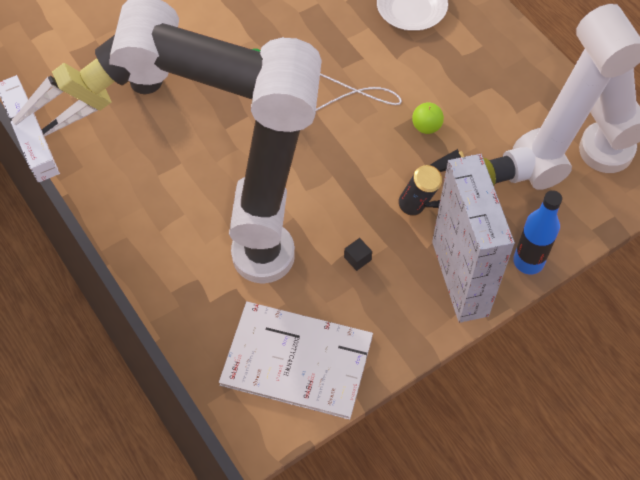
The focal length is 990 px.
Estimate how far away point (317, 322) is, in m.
1.806
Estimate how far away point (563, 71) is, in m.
2.099
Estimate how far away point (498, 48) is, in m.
2.130
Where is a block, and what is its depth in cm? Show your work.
Location: (358, 254)
Endpoints: (348, 262), (367, 246)
Size in the image = √((367 - 348)² + (262 - 246)²) = 25 px
Real size ≈ 4.7 cm
Depth = focal length · real size / size in the image = 990 · 4.7 / 25 = 186.1 cm
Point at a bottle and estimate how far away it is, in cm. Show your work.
Location: (538, 235)
Endpoints: (525, 226), (555, 238)
Size in the image = √((555 - 525)² + (238 - 226)²) = 32 px
Real size ≈ 5.8 cm
Depth = focal length · real size / size in the image = 990 · 5.8 / 32 = 179.4 cm
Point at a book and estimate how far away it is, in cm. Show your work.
Location: (297, 360)
Endpoints: (233, 342), (361, 376)
Size in the image = √((361 - 233)² + (376 - 342)²) = 132 px
Real size ≈ 23.9 cm
Depth = focal length · real size / size in the image = 990 · 23.9 / 132 = 179.2 cm
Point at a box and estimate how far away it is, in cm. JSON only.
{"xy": [471, 238], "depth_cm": 160.6}
